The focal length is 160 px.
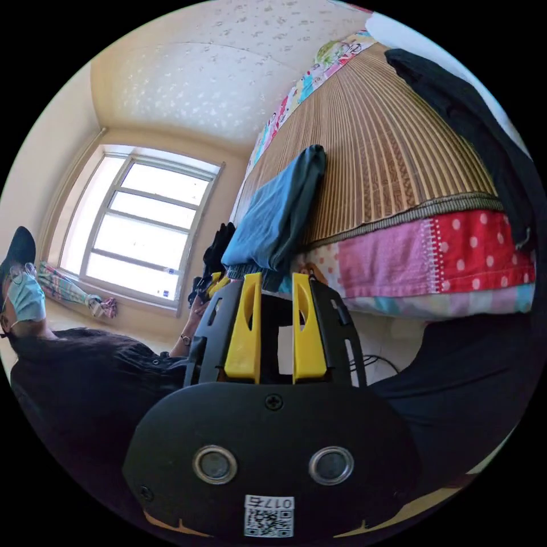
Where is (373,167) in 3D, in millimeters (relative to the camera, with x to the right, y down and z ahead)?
(129, -144, 153)

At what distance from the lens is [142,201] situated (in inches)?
56.88

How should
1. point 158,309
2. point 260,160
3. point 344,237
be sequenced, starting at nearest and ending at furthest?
point 344,237 < point 260,160 < point 158,309

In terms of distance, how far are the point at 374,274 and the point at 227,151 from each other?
2.334 m

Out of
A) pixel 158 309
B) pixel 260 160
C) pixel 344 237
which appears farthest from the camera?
pixel 158 309

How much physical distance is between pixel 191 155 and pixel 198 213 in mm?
794

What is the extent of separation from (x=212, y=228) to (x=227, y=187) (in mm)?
549

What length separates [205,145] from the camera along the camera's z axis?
1.522m

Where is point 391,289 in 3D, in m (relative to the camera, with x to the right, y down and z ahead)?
(0.123, 0.011, 0.141)

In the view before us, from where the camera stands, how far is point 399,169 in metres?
0.118

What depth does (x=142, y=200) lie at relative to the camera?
1.439 metres

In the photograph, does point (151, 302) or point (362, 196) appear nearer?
point (362, 196)

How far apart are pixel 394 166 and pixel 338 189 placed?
9.5cm

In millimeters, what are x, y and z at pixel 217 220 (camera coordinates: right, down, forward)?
(-635, -661, 1670)

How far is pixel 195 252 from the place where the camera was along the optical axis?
1593 millimetres

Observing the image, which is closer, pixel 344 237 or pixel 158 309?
pixel 344 237

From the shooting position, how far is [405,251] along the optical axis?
0.121 metres

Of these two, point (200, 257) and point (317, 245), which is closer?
point (317, 245)

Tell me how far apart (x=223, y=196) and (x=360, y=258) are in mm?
1910

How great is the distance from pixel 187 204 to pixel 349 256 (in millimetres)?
2082

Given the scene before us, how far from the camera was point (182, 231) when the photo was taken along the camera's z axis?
5.405 feet

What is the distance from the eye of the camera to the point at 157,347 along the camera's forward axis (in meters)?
1.238

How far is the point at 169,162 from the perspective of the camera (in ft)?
4.884
